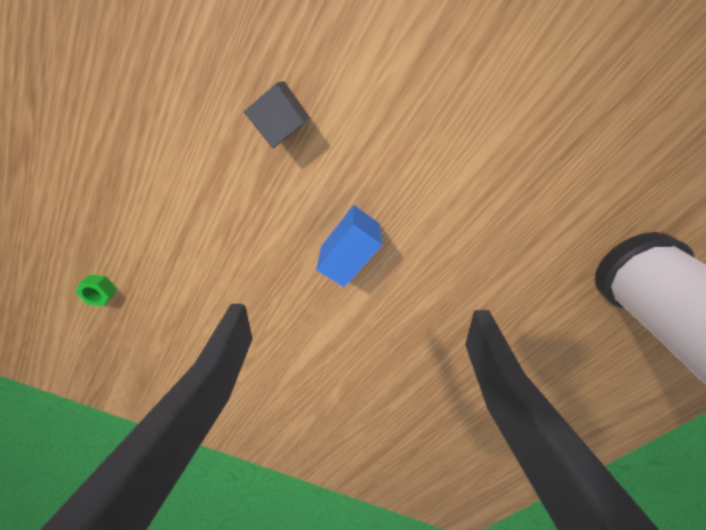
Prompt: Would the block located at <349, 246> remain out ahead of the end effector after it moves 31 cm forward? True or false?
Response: False.

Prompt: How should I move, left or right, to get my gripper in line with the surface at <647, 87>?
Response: Right.

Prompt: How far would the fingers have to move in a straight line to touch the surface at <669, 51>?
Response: 35.5 cm.

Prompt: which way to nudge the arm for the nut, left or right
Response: Left.

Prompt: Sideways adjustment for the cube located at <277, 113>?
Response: Left 6.8 cm.

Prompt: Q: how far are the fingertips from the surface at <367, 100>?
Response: 23.5 cm.

